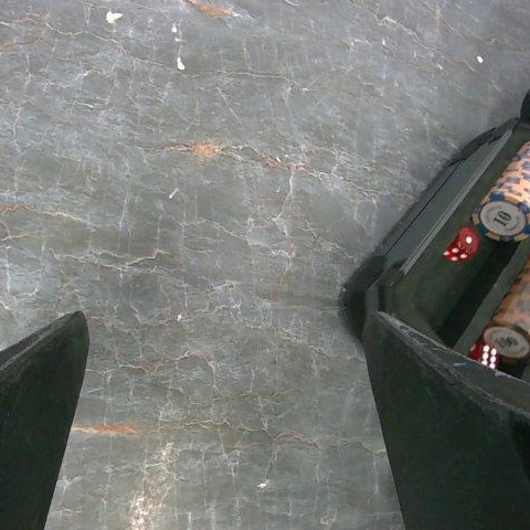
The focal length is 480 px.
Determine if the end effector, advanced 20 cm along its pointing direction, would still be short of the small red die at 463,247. No
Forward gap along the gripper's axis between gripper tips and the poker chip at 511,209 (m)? About 0.139 m.
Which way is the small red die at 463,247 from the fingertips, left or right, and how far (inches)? 5.8 in to the right, more or less.
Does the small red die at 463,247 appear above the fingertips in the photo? Yes.
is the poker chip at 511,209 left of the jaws No
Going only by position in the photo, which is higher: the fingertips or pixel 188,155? Pixel 188,155 is higher in the photo.
